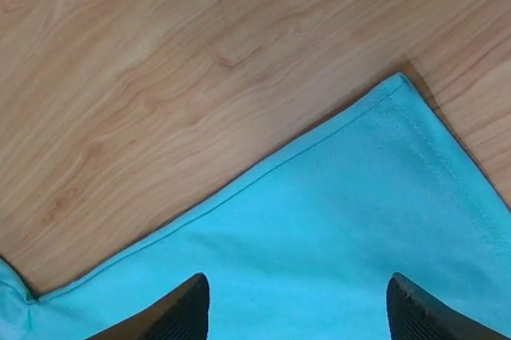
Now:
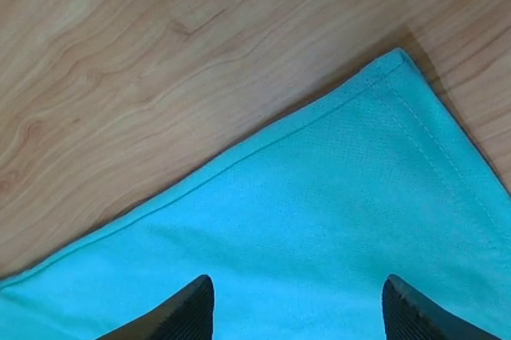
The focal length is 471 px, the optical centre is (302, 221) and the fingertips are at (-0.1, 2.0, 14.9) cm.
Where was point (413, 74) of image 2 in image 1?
[412, 93]
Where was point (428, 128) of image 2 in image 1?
[426, 137]
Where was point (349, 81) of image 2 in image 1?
[360, 100]
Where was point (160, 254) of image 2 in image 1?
[198, 260]
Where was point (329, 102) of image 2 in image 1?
[345, 117]
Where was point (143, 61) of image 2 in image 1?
[192, 89]
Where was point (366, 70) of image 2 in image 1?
[374, 90]
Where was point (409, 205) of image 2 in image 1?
[413, 205]
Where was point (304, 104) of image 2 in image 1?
[324, 120]
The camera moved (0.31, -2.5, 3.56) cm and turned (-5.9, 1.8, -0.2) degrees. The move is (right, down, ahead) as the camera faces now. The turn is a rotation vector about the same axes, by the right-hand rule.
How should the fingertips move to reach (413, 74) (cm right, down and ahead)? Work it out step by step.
Same point in image 1: (412, 93)
Lens distortion: small
Corrected for the turn = (412, 93) rotated by (5.9, -1.8, 0.2) degrees = (401, 41)
Shift in y = 41 - 74 = -33 px
Pixels from centre = 41 - 221 = -180 px
Depth = (focal length * move down - pixels from centre * move ahead) / shift = (471 * (-2.5) - (-180) * 3.56) / (-33) = (-1177.5 - (-640.8)) / (-33) = -536.7 / (-33) = 16.3 cm
Right of the camera = (x - centre x) * depth / focal length = (413 - 302) * 16.3 / 471 = 3.8 cm
Down from the camera = (y - centre y) * depth / focal length = (74 - 221) * 16.3 / 471 = -5.1 cm
Offset = (right, down, depth) - fingertips = (3.8, -5.1, 16.3) - (-0.1, 2.0, 14.9) = (3.9, -7.1, 1.4) cm
Is that point where the fingertips would close? no
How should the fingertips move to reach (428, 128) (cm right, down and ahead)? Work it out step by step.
Same point in image 1: (426, 137)
Lens distortion: small
Corrected for the turn = (426, 137) rotated by (5.9, -1.8, 0.2) degrees = (413, 87)
Shift in y = 87 - 128 = -41 px
Pixels from centre = 87 - 221 = -134 px
Depth = (focal length * move down - pixels from centre * move ahead) / shift = (471 * (-2.5) - (-134) * 3.56) / (-41) = (-1177.5 - (-477.04)) / (-41) = -700.46 / (-41) = 17.1 cm
Right of the camera = (x - centre x) * depth / focal length = (428 - 302) * 17.1 / 471 = 4.6 cm
Down from the camera = (y - centre y) * depth / focal length = (128 - 221) * 17.1 / 471 = -3.4 cm
Offset = (right, down, depth) - fingertips = (4.6, -3.4, 17.1) - (-0.1, 2.0, 14.9) = (4.7, -5.4, 2.2) cm
Is that point where the fingertips would close? no
